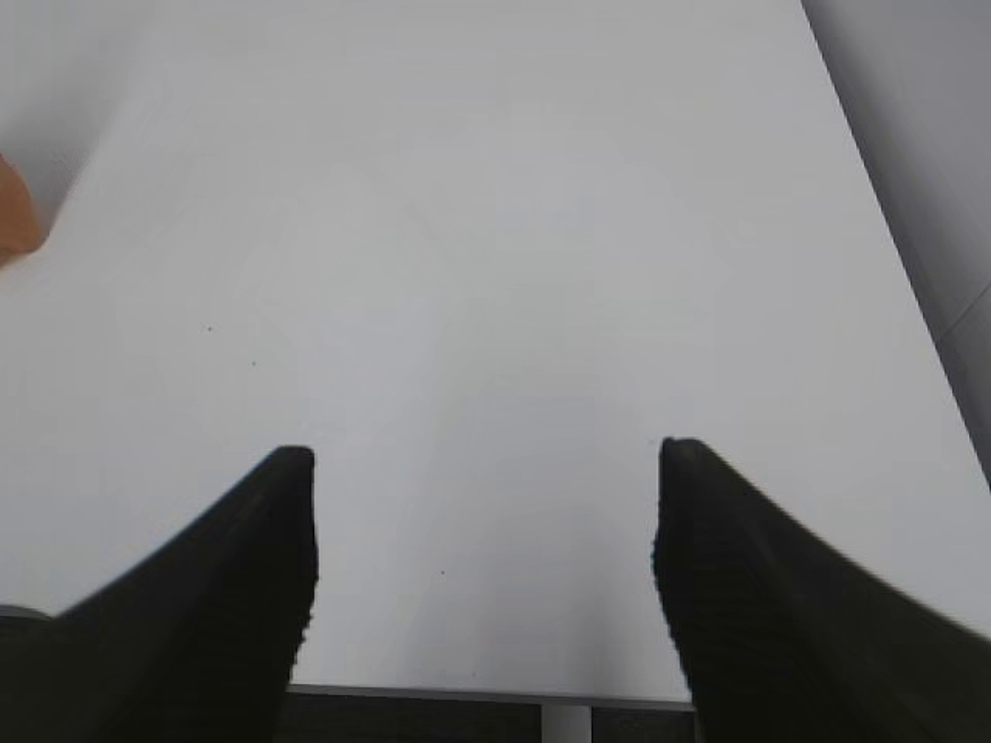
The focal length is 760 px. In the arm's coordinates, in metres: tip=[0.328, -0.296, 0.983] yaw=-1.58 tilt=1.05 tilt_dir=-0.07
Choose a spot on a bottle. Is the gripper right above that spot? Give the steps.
Bottle: at (17, 206)
Spot straight below the gripper: (430, 733)
Offset right in the picture ≈ -0.223 m
Offset up in the picture ≈ 0.247 m
Picture right, in the arm's axes = (cos(yaw), sin(yaw)) = (cos(-1.58), sin(-1.58)) = (-0.009, -1.000)
Picture up, in the arm's axes = (-sin(yaw), cos(yaw)) = (1.000, -0.009)
Move = offset right × picture right + offset up × picture up = -0.223 × (-0.009, -1.000) + 0.247 × (1.000, -0.009) = (0.249, 0.221) m
Target = tip + move = (0.328, -0.296) + (0.249, 0.221) = (0.577, -0.075) m
Length of the move = √(0.249² + 0.221²) = 0.333 m
Lined up (within 0.02 m)? 0.333 ≥ 0.02, so no
